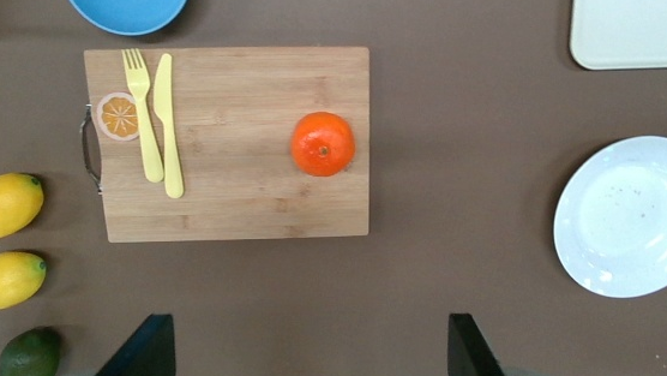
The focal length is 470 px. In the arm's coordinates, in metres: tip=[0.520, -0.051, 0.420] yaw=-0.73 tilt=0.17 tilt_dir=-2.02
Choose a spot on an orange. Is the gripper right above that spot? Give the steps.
Orange: pixel (323, 137)
Going straight down, the gripper lands at: (316, 122)
Gap right in the picture ≈ 0.006 m
Gap up in the picture ≈ -0.015 m
Picture right, in the arm's axes = (cos(yaw), sin(yaw)) = (cos(-0.73), sin(-0.73)) = (0.745, -0.667)
Picture up, in the arm's axes = (-sin(yaw), cos(yaw)) = (0.667, 0.745)
Move = gap right · picture right + gap up · picture up = 0.006 · (0.745, -0.667) + (-0.015) · (0.667, 0.745) = (-0.006, -0.015) m
Target = tip + move = (0.520, -0.051) + (-0.006, -0.015) = (0.514, -0.066) m
Distance to move = √((-0.006)² + (-0.015)²) = 0.016 m
Lined up (within 0.02 m)? 0.016 < 0.02, so yes
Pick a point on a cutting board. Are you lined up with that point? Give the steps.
Cutting board: pixel (240, 97)
Going straight down, the gripper lands at: (316, 122)
Gap right in the picture ≈ -0.090 m
Gap up in the picture ≈ 0.024 m
Picture right, in the arm's axes = (cos(yaw), sin(yaw)) = (cos(-0.73), sin(-0.73)) = (0.745, -0.667)
Picture up, in the arm's axes = (-sin(yaw), cos(yaw)) = (0.667, 0.745)
Move = gap right · picture right + gap up · picture up = -0.090 · (0.745, -0.667) + 0.024 · (0.667, 0.745) = (-0.051, 0.078) m
Target = tip + move = (0.520, -0.051) + (-0.051, 0.078) = (0.469, 0.027) m
Distance to move = √((-0.051)² + 0.078²) = 0.093 m
Lined up (within 0.02 m)? 0.093 ≥ 0.02, so no
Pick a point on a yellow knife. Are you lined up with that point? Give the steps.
Yellow knife: pixel (163, 79)
Going straight down, the gripper lands at: (316, 122)
Gap right in the picture ≈ -0.176 m
Gap up in the picture ≈ 0.048 m
Picture right, in the arm's axes = (cos(yaw), sin(yaw)) = (cos(-0.73), sin(-0.73)) = (0.745, -0.667)
Picture up, in the arm's axes = (-sin(yaw), cos(yaw)) = (0.667, 0.745)
Move = gap right · picture right + gap up · picture up = -0.176 · (0.745, -0.667) + 0.048 · (0.667, 0.745) = (-0.099, 0.153) m
Target = tip + move = (0.520, -0.051) + (-0.099, 0.153) = (0.421, 0.102) m
Distance to move = √((-0.099)² + 0.153²) = 0.182 m
Lined up (within 0.02 m)? 0.182 ≥ 0.02, so no
